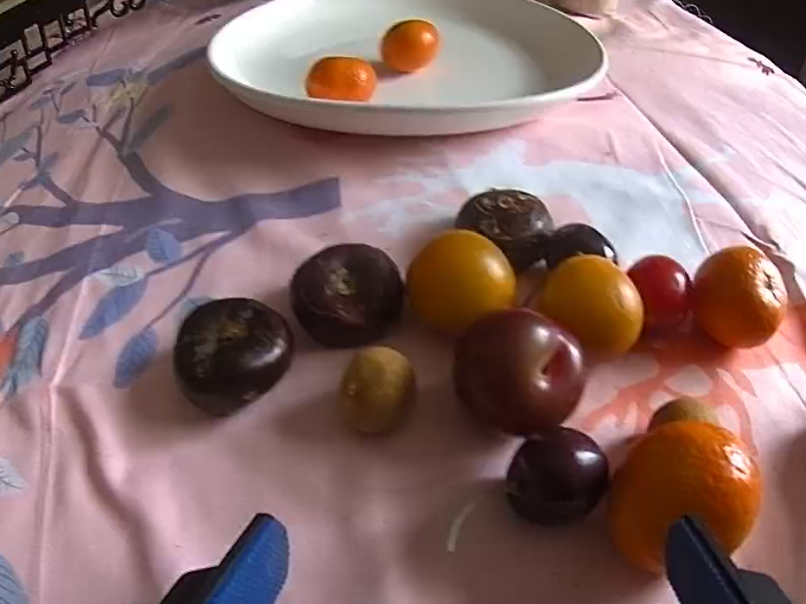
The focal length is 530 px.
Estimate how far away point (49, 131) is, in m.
0.263
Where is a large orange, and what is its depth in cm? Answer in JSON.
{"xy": [688, 466], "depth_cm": 12.4}
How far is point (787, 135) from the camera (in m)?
0.331
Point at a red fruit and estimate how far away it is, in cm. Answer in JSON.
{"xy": [663, 283], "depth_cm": 18.7}
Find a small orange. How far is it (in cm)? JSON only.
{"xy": [740, 291], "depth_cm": 17.7}
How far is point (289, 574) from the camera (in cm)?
13.8
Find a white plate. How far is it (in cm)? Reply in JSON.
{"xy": [510, 57], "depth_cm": 33.2}
